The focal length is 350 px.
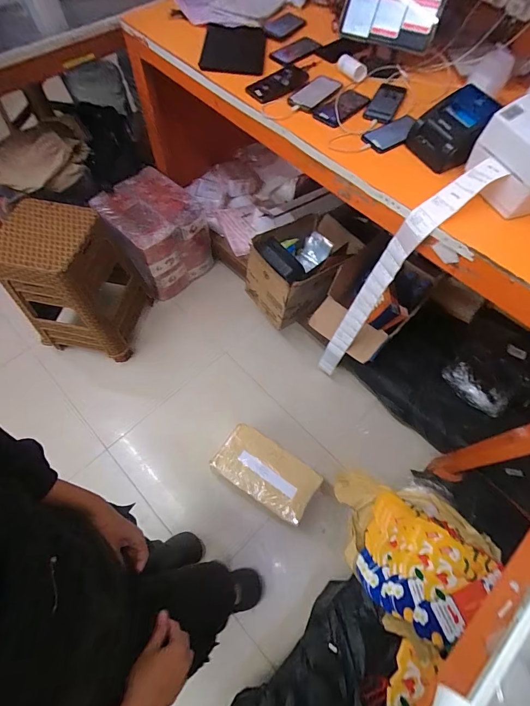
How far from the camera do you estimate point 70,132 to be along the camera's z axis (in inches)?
54.48

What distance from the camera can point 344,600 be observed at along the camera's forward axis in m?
1.005

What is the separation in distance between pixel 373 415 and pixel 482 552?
0.562 m

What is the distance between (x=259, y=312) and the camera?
1625 millimetres

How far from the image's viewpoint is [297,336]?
1556mm

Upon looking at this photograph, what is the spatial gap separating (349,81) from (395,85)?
12.5cm

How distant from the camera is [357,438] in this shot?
1415 millimetres

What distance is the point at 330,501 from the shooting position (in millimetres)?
1290

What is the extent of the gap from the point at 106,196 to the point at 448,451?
165.9 centimetres

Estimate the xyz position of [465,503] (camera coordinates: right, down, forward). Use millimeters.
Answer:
(638, 477, 1119)

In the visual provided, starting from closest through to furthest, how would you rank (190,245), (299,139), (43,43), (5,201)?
(299,139)
(43,43)
(5,201)
(190,245)

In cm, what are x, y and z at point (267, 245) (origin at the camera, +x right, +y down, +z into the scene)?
(0.8, -35.2, 115.2)

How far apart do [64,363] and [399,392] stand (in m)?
1.366

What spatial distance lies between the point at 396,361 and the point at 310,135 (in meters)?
0.903

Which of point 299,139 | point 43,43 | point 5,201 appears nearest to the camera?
point 299,139

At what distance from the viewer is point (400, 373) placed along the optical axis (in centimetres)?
141.8

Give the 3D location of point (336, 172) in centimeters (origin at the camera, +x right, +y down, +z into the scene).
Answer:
(16.9, -42.7, 83.2)

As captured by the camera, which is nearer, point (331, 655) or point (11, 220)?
point (331, 655)

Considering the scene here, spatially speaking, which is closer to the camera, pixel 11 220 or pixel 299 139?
pixel 299 139

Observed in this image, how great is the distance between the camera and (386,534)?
3.276 feet

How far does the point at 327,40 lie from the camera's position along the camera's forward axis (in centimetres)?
110.0

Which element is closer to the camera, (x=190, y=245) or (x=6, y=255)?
(x=6, y=255)

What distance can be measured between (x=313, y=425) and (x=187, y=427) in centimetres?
52.8
